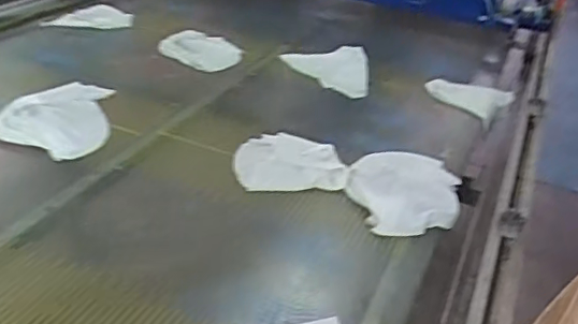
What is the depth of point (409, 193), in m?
1.020
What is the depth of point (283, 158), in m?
1.046
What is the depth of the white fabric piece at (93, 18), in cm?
155.4
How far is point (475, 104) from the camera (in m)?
1.474
